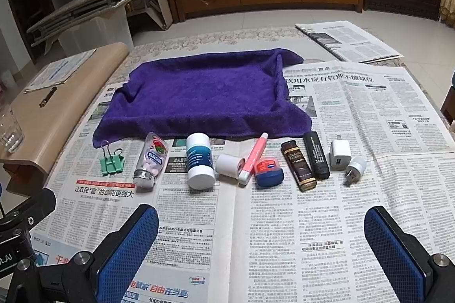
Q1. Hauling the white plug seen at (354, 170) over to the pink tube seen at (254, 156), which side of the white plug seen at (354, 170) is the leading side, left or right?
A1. left

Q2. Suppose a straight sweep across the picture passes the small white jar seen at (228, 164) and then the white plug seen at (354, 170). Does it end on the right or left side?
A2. right

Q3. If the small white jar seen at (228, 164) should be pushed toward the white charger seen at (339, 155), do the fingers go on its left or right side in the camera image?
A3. left

